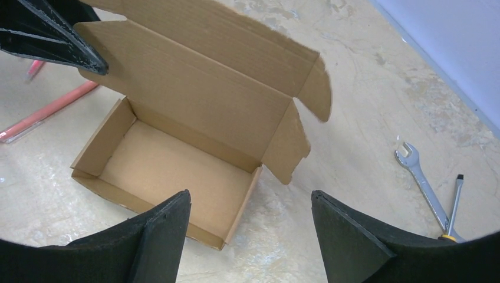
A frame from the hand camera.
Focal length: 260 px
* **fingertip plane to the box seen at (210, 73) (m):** 0.105
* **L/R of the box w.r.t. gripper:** left
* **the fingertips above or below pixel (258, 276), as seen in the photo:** above
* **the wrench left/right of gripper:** right
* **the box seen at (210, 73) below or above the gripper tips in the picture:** above
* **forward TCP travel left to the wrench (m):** 0.165
